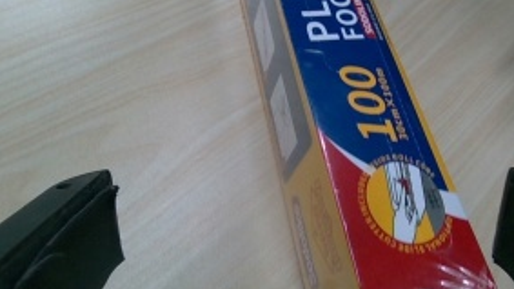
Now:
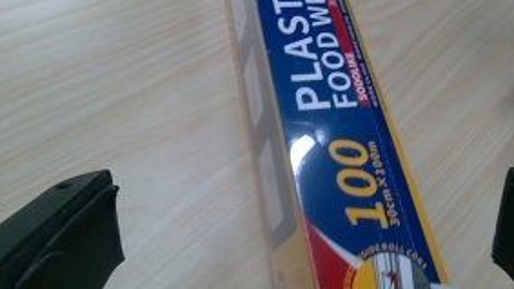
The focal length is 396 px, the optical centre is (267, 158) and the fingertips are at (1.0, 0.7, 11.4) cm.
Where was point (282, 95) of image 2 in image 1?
[293, 27]
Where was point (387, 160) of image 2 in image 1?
[394, 84]
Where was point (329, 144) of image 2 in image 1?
[339, 69]
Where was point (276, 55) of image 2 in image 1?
out of view
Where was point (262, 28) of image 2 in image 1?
out of view
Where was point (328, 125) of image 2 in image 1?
[337, 53]
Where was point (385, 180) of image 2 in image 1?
[393, 101]
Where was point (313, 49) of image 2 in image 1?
out of view
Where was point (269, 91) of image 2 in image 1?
[281, 26]
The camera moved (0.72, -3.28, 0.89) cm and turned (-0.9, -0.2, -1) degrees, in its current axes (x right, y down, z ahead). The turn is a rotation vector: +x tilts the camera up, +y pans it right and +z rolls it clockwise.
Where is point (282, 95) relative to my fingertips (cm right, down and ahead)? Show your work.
Match in image 1: (293, 27)
Lens distortion: small
With the camera's turn undone = (293, 27) rotated by (0.9, 0.2, 1) degrees = (297, 21)
Disparity in y = 21 - 95 = -74 px
Pixels from centre = 21 - 158 = -137 px
Depth = (focal length × move down - pixels from centre × move ahead) / disparity = (396 × (-3.28) - (-137) × 0.89) / (-74) = (-1298.88 - (-121.93)) / (-74) = -1176.95 / (-74) = 15.9 cm
Right of the camera = (x - centre x) × depth / focal length = (282 - 267) × 15.9 / 396 = 0.6 cm
Down from the camera = (y - centre y) × depth / focal length = (95 - 158) × 15.9 / 396 = -2.5 cm
From the fingertips = (right, down, depth) - fingertips = (0.6, -2.5, 15.9) - (1.0, 0.7, 11.4) = (-0.4, -3.2, 4.5) cm
Between the fingers? no
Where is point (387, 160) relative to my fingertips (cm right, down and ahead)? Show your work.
Match in image 1: (394, 84)
Lens distortion: small
With the camera's turn undone = (394, 84) rotated by (0.9, 0.2, 1) degrees = (397, 80)
Disparity in y = 80 - 160 = -80 px
Pixels from centre = 80 - 158 = -78 px
Depth = (focal length × move down - pixels from centre × move ahead) / disparity = (396 × (-3.28) - (-78) × 0.89) / (-80) = (-1298.88 - (-69.42)) / (-80) = -1229.46 / (-80) = 15.4 cm
Right of the camera = (x - centre x) × depth / focal length = (387 - 267) × 15.4 / 396 = 4.7 cm
Down from the camera = (y - centre y) × depth / focal length = (160 - 158) × 15.4 / 396 = 0.1 cm
From the fingertips = (right, down, depth) - fingertips = (4.7, 0.1, 15.4) - (1.0, 0.7, 11.4) = (3.7, -0.6, 4.0) cm
Between the fingers? no
